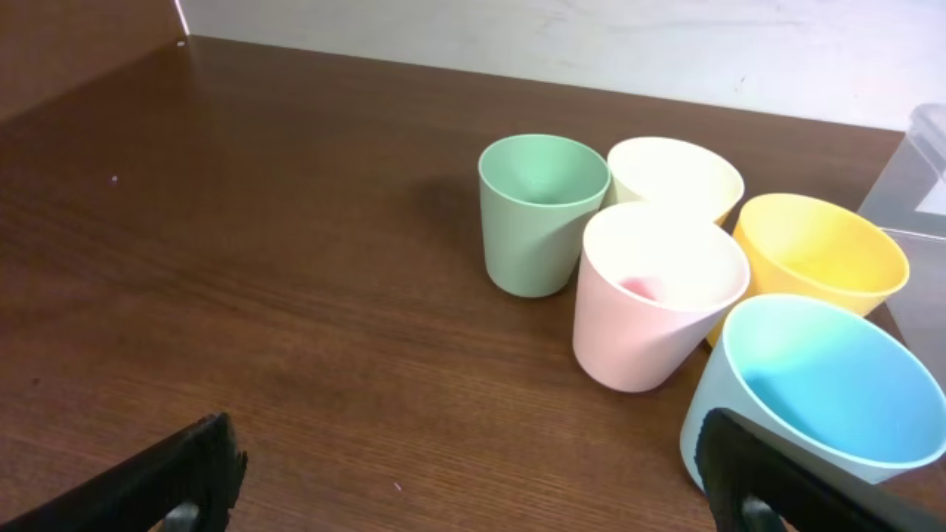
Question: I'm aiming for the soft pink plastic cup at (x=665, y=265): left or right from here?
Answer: right

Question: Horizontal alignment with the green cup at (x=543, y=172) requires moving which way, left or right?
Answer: right

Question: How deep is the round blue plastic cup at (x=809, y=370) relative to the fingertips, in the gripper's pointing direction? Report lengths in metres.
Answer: around 0.108 metres

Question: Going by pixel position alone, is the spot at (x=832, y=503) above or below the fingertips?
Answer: below

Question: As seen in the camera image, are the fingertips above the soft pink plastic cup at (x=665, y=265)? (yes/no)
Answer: no

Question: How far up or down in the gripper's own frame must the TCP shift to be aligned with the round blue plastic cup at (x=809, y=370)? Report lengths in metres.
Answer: down: 0.068 metres

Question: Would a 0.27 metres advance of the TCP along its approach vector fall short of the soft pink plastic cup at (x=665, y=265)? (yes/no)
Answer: no

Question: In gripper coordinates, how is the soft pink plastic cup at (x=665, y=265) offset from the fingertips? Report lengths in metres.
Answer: right: 0.107 metres, then down: 0.044 metres, then forward: 0.171 metres

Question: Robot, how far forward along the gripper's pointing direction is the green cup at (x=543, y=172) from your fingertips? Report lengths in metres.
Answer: around 0.237 metres

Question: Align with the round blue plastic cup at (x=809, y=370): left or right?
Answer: right

